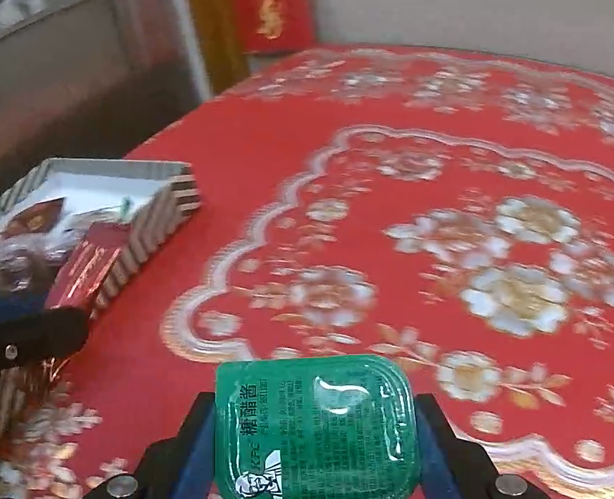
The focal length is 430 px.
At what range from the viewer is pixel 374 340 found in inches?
8.31

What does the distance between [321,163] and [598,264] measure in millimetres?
227

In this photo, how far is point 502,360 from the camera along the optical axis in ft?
0.62

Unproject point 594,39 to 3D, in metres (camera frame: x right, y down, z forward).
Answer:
(0.403, -0.312, 0.463)

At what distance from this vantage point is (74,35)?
0.53 metres

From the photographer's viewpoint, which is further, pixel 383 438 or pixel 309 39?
pixel 309 39

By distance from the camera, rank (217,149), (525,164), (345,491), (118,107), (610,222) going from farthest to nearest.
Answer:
(118,107)
(217,149)
(525,164)
(610,222)
(345,491)

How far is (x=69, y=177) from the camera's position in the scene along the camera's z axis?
1.312 ft

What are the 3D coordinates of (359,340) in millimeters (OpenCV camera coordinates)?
(26, 45, 212)

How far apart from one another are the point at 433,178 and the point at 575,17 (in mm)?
426

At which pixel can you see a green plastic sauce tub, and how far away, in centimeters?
(316, 440), 10.0 centimeters

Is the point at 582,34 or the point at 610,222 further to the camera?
the point at 582,34

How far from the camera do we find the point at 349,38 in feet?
2.20

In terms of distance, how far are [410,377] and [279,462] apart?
108 millimetres

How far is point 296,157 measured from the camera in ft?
1.22

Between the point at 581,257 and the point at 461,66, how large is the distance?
1.256ft

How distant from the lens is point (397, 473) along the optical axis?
93mm

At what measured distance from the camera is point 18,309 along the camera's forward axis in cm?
15.2
